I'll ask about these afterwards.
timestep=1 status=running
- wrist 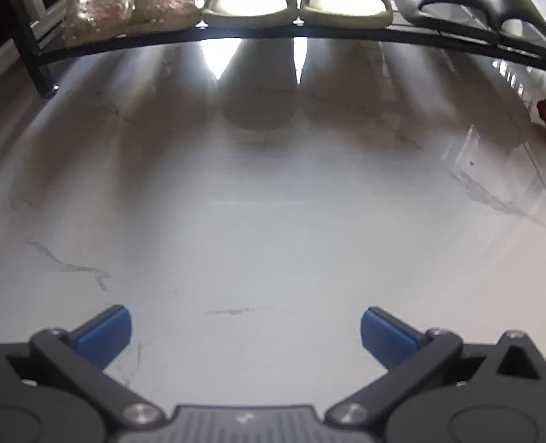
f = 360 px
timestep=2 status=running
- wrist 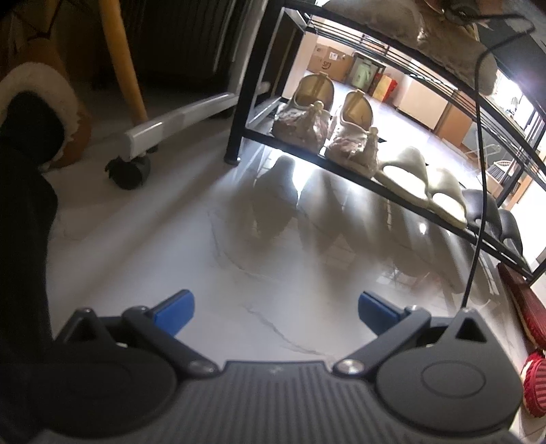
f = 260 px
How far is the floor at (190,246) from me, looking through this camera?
23.9 centimetres
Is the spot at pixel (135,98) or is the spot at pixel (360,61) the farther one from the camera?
The spot at pixel (360,61)
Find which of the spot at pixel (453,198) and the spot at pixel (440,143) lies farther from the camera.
The spot at pixel (440,143)
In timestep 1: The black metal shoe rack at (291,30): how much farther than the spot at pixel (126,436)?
27.2 centimetres
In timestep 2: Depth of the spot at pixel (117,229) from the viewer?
22.2 centimetres
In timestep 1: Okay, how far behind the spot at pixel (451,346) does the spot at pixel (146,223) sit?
16.6 centimetres
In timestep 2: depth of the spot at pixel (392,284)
28.7 centimetres
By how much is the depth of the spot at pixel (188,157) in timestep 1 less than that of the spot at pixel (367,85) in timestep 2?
209.8 centimetres
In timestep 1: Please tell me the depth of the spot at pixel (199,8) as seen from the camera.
32.1 centimetres
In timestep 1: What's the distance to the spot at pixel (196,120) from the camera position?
31.3 centimetres
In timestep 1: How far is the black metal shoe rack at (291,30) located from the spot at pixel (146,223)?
23.8 centimetres
